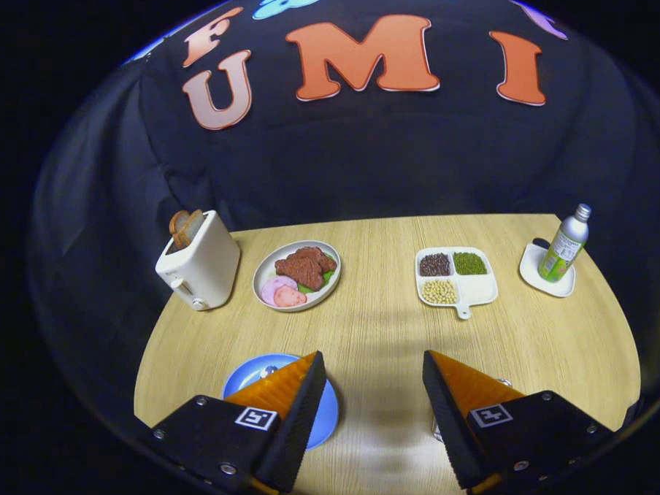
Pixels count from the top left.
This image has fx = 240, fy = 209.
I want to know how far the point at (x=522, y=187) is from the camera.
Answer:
20.5 in.
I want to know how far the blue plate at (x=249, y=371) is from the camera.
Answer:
13.2 in.
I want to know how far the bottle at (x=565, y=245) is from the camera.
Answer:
10.3 in.
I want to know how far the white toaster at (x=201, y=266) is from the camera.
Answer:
17.3 in.
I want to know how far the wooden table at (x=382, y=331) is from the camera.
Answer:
14.7 in.
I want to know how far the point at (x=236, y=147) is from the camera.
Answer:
26.1 in.
